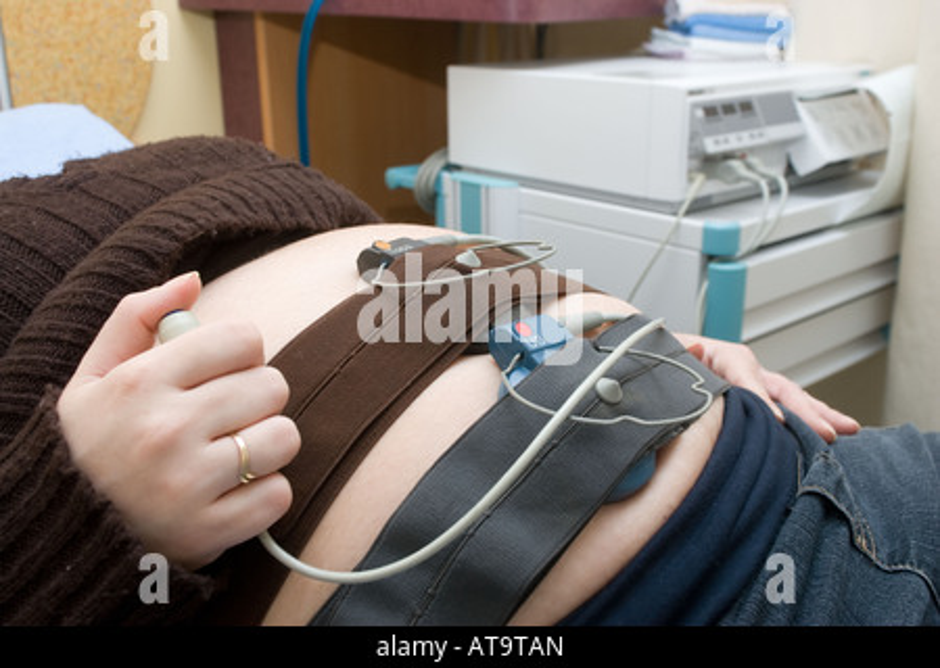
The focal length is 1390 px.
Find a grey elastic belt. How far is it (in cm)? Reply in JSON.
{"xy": [533, 499], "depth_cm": 88.7}
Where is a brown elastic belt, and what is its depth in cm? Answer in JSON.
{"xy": [368, 389], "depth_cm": 95.0}
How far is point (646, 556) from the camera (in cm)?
89.3
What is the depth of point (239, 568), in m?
0.896
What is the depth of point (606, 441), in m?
0.913
